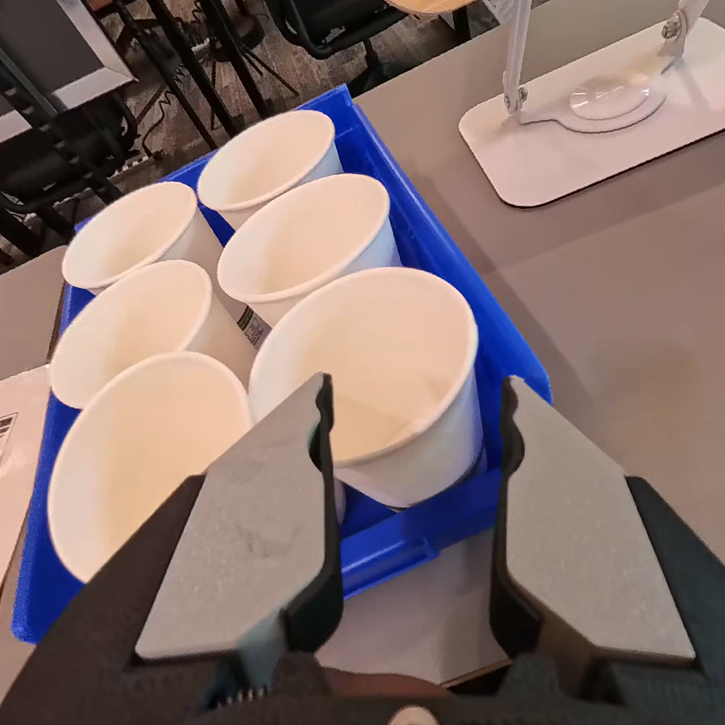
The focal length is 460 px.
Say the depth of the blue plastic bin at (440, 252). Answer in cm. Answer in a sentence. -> The blue plastic bin at (440, 252) lies at roughly 21.1 cm from the camera.
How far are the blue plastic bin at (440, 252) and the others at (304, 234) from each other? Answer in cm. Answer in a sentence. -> Going straight from the blue plastic bin at (440, 252) to the others at (304, 234) covers 6.7 cm.
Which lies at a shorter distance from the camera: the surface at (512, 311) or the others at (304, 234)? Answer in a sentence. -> Of the two, the surface at (512, 311) and the others at (304, 234), the one nearest the camera is the others at (304, 234).
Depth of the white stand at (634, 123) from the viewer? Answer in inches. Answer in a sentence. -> In this image, the depth of the white stand at (634, 123) is roughly 13.9 in.
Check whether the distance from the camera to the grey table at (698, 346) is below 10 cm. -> Nope.
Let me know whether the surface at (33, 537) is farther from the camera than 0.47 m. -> Nope.
